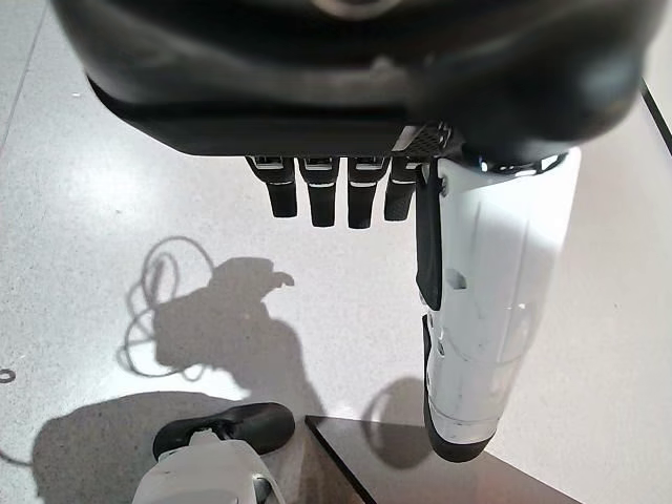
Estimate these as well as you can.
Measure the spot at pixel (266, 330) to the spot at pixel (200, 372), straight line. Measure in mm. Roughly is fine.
108
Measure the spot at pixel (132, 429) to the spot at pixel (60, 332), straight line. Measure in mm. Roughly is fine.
155
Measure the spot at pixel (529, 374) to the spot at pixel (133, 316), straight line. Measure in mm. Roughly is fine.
763
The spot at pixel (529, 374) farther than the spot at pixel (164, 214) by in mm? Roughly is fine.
210
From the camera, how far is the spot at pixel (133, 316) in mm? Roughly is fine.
467
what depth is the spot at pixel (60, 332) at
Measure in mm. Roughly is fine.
430
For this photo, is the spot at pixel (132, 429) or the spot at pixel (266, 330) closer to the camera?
spot at pixel (132, 429)
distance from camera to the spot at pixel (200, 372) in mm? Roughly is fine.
478
